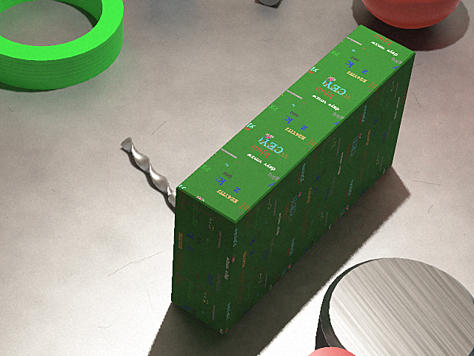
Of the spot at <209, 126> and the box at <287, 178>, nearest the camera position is the box at <287, 178>.
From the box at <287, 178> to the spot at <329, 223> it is 9.6 cm.
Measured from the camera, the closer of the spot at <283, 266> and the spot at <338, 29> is the spot at <283, 266>.
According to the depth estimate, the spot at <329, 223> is 75.8 cm from the camera.
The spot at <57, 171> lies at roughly 78.2 cm from the camera.
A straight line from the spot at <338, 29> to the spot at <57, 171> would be 22.6 cm long.
